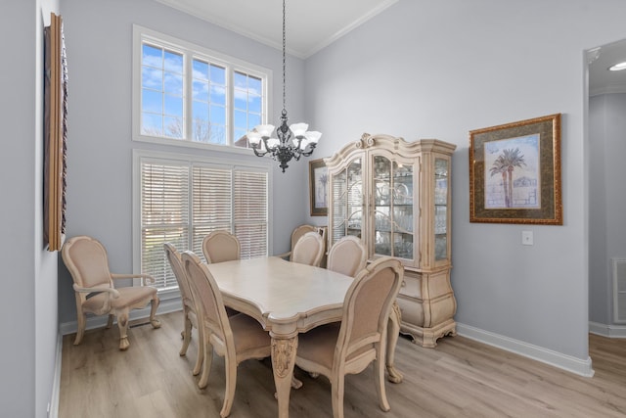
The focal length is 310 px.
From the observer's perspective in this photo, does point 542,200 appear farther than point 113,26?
No

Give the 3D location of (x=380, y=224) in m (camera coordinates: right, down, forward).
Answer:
(0.78, 0.18, 3.48)

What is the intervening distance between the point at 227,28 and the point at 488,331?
5107mm

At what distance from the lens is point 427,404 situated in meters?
2.07

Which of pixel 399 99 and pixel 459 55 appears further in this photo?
pixel 399 99

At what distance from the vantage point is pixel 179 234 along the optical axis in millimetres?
4074

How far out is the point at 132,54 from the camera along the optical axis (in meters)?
3.70

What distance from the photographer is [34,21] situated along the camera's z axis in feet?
3.95

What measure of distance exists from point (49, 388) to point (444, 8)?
15.4ft

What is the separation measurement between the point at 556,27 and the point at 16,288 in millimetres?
3959

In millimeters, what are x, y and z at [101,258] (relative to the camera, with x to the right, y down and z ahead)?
(-2313, 545, 3336)

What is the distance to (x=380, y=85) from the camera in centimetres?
411

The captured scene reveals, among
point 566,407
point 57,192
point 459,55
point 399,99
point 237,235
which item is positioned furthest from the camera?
point 237,235

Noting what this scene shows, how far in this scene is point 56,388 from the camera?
6.97 ft

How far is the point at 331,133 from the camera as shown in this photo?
4930mm

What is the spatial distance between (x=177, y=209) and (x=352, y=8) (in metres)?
3.58

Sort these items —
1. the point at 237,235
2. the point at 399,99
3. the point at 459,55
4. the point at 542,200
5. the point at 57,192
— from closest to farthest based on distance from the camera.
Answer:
the point at 57,192
the point at 542,200
the point at 459,55
the point at 399,99
the point at 237,235

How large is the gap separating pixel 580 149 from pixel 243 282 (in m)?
2.95

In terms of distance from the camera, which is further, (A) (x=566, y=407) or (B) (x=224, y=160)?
(B) (x=224, y=160)

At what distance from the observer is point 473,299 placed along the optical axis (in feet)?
10.3

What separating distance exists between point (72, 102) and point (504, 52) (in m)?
4.48

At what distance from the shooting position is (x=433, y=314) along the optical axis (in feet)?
9.82

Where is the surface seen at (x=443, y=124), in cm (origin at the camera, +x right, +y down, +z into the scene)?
(146, -94, 341)
